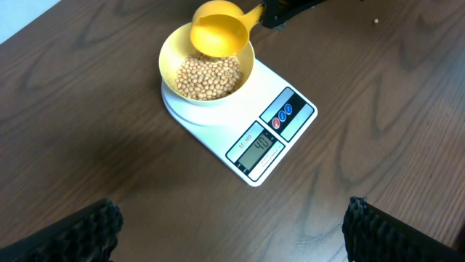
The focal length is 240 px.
the bowl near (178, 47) height off gripper centerline, wrist view: Up: 3 cm
wrist-cam vertical offset from the tool axis to the bright yellow scoop: Up: 6 cm
the display L-R distance from jaws: Right: 3 cm
lateral correction for the bright yellow scoop: Left
lateral move to align with the bowl: Left: 8 cm
